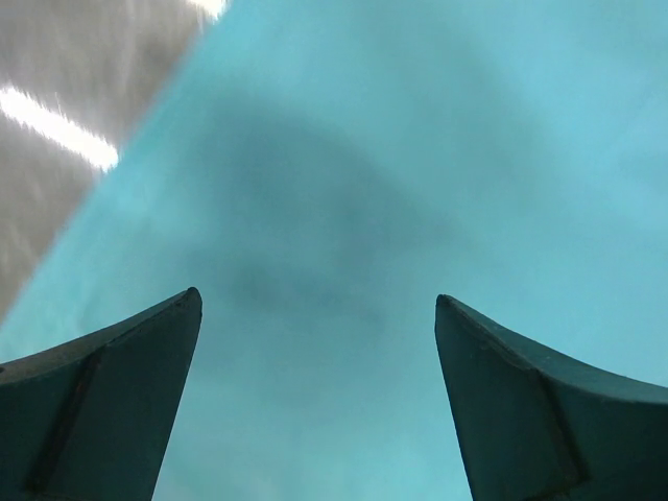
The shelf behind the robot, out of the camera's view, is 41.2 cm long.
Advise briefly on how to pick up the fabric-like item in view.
Pinch a raised fold and lift gently
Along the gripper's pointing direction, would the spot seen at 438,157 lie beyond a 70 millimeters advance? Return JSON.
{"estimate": true}
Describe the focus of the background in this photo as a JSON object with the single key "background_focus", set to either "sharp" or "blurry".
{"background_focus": "blurry"}
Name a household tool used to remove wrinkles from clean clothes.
An iron
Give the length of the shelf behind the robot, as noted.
41.2 cm
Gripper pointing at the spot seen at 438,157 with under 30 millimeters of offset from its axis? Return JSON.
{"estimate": false}
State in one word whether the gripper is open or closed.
Open
